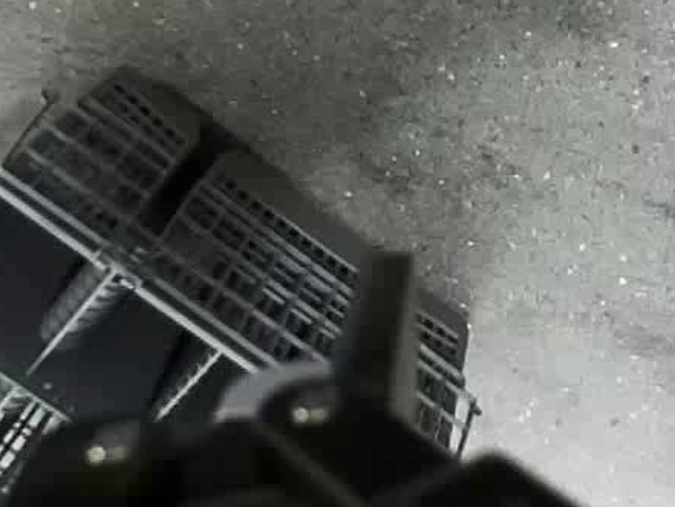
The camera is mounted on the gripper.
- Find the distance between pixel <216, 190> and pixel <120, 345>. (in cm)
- I get 7.8 cm.
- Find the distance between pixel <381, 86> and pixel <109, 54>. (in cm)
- I get 12.2 cm.
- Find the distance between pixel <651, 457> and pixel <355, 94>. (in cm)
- I get 24.5 cm.
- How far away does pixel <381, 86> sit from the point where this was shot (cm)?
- Close to 49.0 cm.
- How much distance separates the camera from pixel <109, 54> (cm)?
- Close to 51.2 cm.
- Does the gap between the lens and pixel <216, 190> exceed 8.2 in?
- yes
